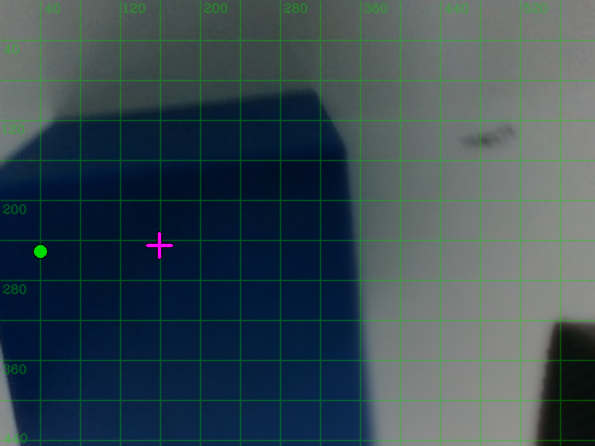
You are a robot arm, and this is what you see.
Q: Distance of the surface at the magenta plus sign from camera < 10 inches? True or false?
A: True.
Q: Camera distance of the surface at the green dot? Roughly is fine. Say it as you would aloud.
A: Five inches.
